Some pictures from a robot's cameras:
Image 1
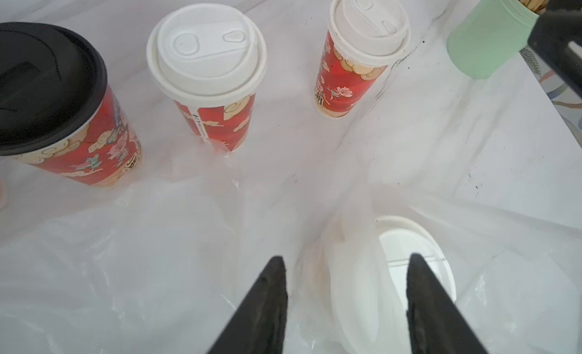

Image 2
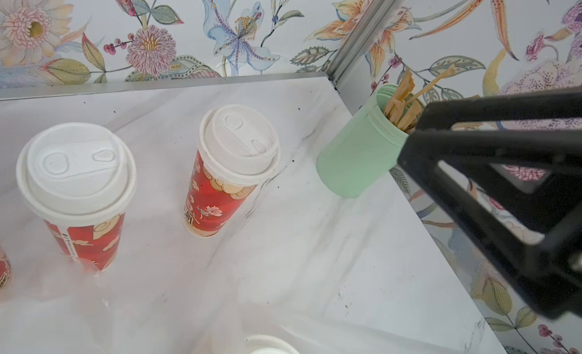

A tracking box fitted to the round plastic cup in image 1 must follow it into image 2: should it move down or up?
down
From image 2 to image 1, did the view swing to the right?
no
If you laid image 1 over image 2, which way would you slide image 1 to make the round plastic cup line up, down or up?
down
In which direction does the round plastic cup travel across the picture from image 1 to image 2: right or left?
left
